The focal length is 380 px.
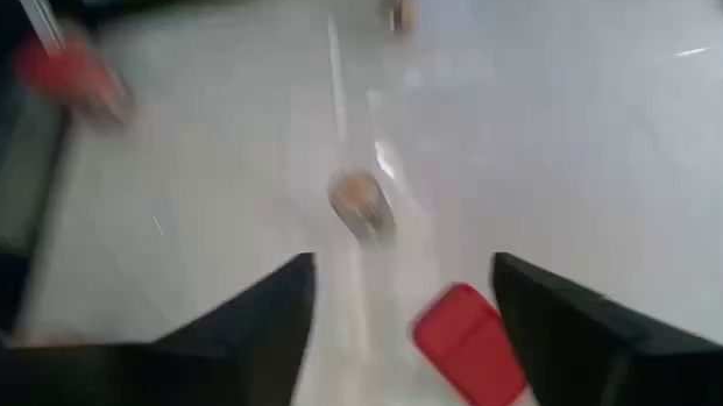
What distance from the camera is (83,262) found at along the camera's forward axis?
395 millimetres

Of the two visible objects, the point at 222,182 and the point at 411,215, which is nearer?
the point at 411,215

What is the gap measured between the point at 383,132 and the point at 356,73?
0.08 m

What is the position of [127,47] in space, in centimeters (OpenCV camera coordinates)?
(-32.0, -21.4, 52.3)

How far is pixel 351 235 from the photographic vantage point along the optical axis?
13.29 inches

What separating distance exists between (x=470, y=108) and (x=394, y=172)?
3.83 inches

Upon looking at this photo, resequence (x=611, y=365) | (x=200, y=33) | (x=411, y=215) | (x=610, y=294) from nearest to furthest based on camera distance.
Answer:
(x=611, y=365) < (x=610, y=294) < (x=411, y=215) < (x=200, y=33)

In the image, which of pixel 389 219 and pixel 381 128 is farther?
pixel 381 128

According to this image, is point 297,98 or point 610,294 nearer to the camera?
point 610,294

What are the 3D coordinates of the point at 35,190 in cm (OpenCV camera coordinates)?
(-38.2, -1.5, 45.0)

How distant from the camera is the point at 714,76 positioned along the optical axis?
318 mm

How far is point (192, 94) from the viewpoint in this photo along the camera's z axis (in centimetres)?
45.6

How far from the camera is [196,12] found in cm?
52.0

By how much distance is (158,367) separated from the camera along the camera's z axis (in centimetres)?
4.1

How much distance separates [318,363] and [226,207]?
17.7cm

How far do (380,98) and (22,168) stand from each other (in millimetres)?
429

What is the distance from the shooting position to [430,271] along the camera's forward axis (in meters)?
0.31

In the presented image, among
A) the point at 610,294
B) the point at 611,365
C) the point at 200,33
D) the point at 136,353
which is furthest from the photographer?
the point at 200,33

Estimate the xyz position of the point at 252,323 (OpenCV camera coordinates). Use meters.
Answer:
(-0.019, 0.021, 0.066)

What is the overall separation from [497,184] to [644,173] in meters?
0.12

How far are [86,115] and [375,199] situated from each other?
376 millimetres

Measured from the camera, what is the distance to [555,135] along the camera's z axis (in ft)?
1.09

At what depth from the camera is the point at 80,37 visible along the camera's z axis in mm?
504
